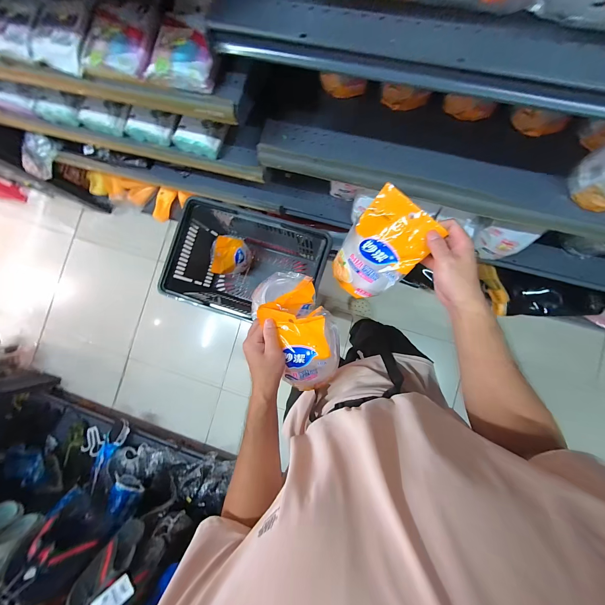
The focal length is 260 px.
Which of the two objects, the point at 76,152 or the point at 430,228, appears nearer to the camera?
the point at 430,228

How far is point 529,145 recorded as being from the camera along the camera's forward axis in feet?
2.291

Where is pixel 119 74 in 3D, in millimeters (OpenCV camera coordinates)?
(-395, -491, 571)

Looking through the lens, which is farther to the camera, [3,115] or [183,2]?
[3,115]

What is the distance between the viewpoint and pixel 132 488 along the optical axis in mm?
1260

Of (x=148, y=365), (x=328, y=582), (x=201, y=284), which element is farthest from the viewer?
(x=148, y=365)

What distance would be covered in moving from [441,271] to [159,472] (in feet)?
5.473

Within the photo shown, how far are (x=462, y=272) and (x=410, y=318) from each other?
127.4cm

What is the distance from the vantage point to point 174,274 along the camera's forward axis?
2.895ft

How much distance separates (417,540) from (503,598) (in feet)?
0.161

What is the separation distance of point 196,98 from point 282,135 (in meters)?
0.213

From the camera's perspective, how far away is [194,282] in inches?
38.79

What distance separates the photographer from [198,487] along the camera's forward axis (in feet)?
4.413

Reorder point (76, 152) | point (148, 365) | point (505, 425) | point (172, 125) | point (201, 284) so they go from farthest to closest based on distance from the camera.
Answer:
point (148, 365), point (76, 152), point (201, 284), point (172, 125), point (505, 425)

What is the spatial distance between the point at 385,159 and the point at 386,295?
1.057 meters

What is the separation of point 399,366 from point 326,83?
720mm

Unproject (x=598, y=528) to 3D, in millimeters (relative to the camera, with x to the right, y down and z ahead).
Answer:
(191, 146, 171)

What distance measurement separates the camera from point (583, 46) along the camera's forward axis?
1.070 ft

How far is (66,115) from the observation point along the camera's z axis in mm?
916

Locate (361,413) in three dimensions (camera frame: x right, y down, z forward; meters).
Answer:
(0.080, 0.150, 0.356)

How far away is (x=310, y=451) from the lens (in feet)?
1.145

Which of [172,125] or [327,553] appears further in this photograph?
[172,125]

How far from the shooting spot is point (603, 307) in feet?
3.946
